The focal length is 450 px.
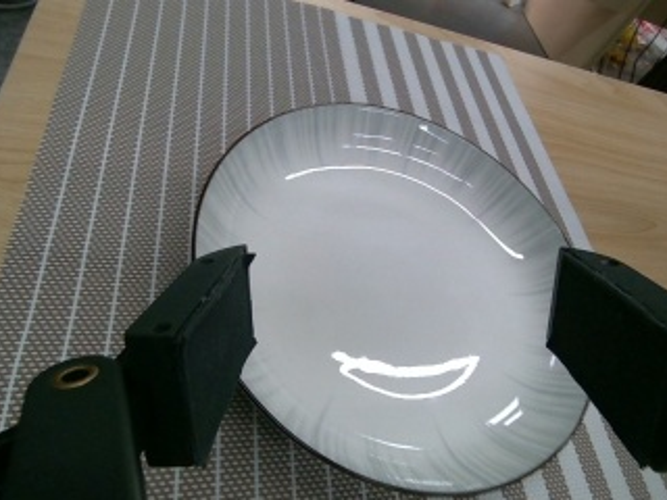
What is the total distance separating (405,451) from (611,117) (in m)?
0.362

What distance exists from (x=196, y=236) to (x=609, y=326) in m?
0.129

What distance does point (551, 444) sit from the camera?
0.526 feet

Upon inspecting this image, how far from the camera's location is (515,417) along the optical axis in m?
0.181

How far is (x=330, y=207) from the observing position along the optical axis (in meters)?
0.223

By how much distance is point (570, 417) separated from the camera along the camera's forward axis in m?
0.169

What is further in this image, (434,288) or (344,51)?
(344,51)

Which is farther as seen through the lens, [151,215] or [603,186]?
[603,186]

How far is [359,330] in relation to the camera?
0.196 metres

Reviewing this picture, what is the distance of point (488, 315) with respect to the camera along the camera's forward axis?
22.2cm

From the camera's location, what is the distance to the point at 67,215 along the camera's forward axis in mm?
186

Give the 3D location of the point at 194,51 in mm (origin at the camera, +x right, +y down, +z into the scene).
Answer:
(-78, -112, 260)

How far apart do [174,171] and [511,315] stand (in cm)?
17.8

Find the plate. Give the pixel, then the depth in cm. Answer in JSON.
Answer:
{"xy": [390, 303], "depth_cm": 20.9}

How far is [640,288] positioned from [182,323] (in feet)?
0.256

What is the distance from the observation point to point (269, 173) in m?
0.206

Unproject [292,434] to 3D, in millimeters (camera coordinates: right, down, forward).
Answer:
(-12, 55, 135)

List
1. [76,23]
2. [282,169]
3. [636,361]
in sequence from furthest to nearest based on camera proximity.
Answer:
[76,23]
[282,169]
[636,361]
